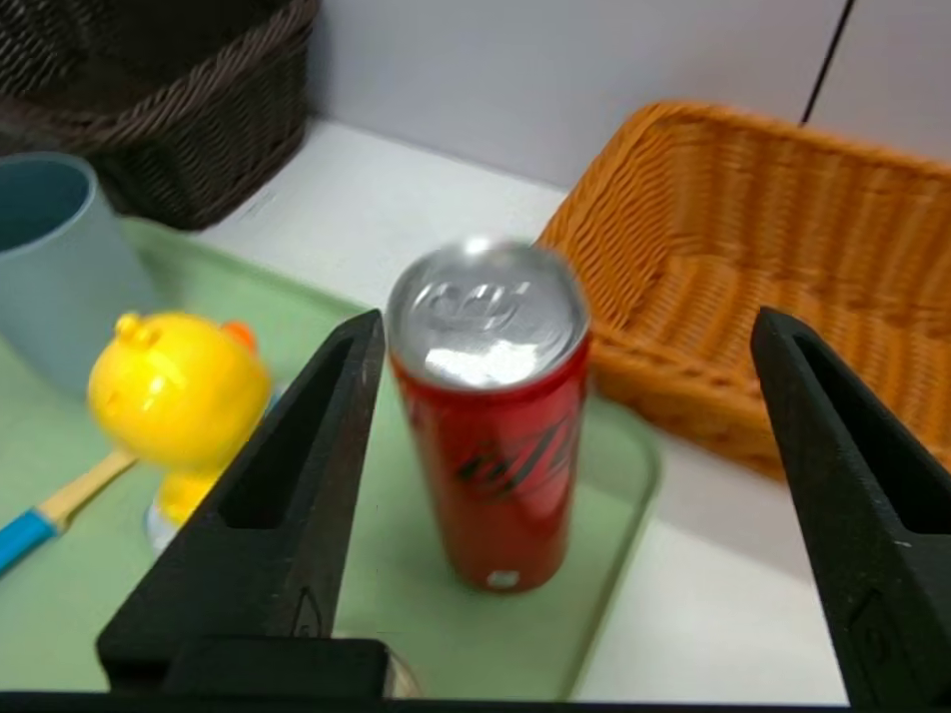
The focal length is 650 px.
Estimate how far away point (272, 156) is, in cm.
44.2
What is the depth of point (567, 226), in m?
0.29
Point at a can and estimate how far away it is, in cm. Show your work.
Pixel: (488, 422)
Endpoints: (408, 416), (581, 416)
Apparent size = 581 − 408 = 173 px
Physical size ≈ 4.9 cm
Distance = focal length × physical size / apparent size = 650 × 4.9 / 173 = 18.4 cm
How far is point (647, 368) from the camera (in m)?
0.24
